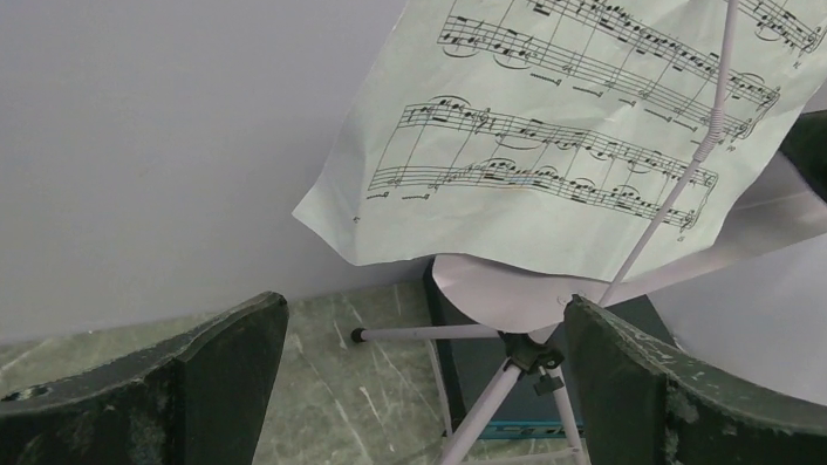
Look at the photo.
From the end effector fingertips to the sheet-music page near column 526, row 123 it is 6.9 centimeters.
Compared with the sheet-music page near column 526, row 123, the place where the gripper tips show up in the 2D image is lower.
